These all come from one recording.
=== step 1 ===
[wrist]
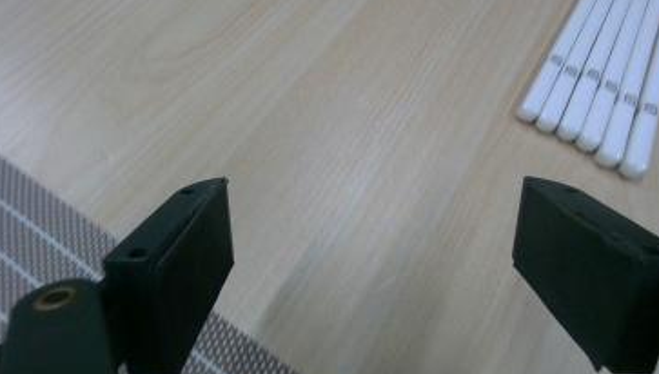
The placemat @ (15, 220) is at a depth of 15 cm.
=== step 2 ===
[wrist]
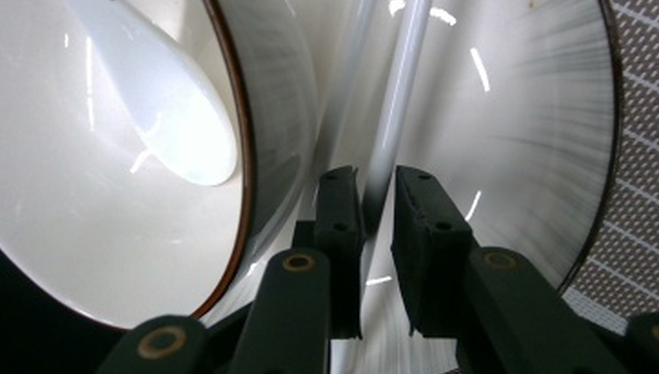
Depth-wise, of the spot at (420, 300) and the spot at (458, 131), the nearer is the spot at (420, 300).
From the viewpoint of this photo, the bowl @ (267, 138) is 7 cm away.
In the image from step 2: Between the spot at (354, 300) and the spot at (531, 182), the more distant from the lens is the spot at (531, 182).
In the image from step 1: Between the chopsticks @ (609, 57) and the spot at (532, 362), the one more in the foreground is the spot at (532, 362).
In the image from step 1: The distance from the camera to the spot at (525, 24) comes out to 18 cm.
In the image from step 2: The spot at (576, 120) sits 9 cm from the camera.
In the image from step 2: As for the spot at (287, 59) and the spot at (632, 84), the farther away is the spot at (632, 84).
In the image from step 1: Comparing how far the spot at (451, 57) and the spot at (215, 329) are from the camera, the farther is the spot at (451, 57).
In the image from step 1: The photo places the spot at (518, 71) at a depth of 17 cm.
